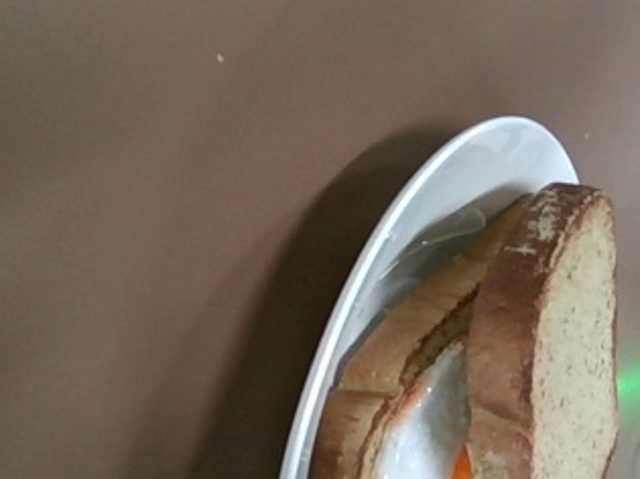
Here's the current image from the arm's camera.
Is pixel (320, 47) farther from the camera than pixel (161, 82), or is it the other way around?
Pixel (320, 47).
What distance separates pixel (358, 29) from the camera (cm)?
23.0 cm.
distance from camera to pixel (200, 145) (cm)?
18.7 cm.
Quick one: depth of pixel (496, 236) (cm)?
26.7 cm.
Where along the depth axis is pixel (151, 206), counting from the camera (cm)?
17.8 cm.
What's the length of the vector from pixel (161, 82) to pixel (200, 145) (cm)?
1.8 cm.
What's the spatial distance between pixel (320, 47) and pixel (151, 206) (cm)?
7.0 cm.
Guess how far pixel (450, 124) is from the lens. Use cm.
28.2 cm.
